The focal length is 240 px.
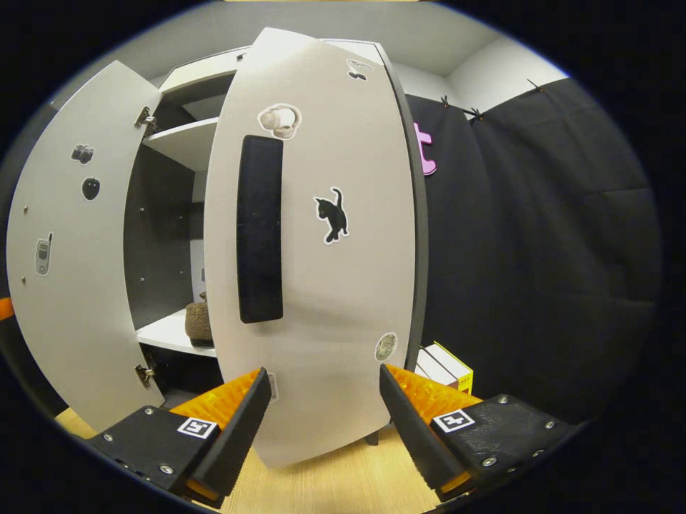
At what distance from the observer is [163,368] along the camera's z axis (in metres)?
0.368

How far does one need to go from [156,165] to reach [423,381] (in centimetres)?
65.8

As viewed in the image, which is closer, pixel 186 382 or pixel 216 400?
pixel 216 400

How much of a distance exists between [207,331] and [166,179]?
0.457 metres

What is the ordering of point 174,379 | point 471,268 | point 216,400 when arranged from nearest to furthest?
point 216,400, point 174,379, point 471,268

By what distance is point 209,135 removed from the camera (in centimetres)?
38.5

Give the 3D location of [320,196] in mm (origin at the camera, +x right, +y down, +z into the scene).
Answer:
(-23, -72, 232)

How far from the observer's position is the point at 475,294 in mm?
835

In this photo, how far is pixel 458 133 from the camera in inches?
34.97

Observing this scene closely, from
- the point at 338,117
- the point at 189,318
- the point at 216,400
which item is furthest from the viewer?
the point at 189,318

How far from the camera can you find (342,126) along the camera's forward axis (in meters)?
0.247

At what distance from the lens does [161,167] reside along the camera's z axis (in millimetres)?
398

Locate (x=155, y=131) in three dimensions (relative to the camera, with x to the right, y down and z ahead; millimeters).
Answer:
(-425, -347, 316)

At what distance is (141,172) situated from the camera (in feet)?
1.060

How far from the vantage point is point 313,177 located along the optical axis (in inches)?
8.90

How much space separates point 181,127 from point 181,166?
0.209 meters

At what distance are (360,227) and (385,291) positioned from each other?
0.327 feet

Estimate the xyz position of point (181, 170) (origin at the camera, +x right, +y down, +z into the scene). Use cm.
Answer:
(-45.8, -29.3, 49.7)

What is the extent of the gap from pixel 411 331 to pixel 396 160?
11.47 inches

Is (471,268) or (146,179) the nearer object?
(146,179)

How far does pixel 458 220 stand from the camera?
0.844 metres

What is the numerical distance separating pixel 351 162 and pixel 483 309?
91.8 cm
